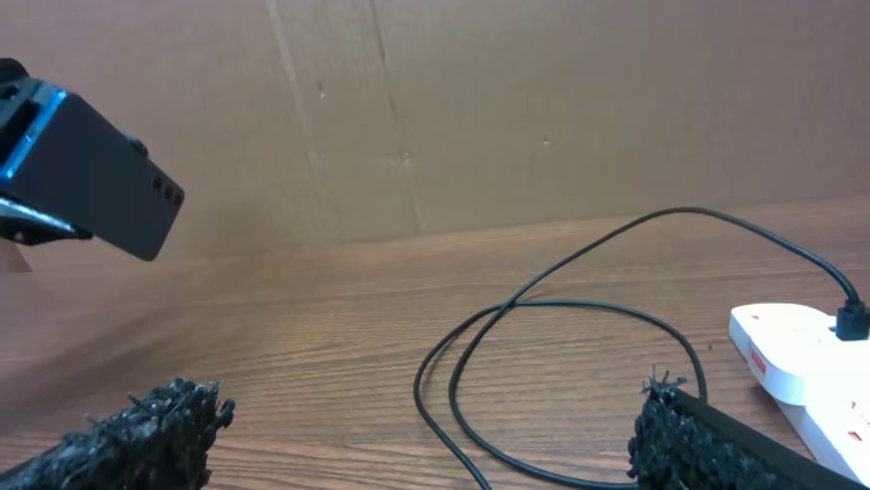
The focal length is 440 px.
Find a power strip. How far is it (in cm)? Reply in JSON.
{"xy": [808, 366], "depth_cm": 25.6}
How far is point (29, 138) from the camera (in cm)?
27.5
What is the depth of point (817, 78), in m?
0.486
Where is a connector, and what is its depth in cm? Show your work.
Position in the image: (853, 315)
Edges: (853, 302), (853, 339)
Span in the image = 339 - 302 = 37 px
True span ≈ 2.2 cm
Depth = focal length * true span / span in the image = 440 * 2.2 / 37 = 26.2 cm
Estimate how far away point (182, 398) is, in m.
0.083
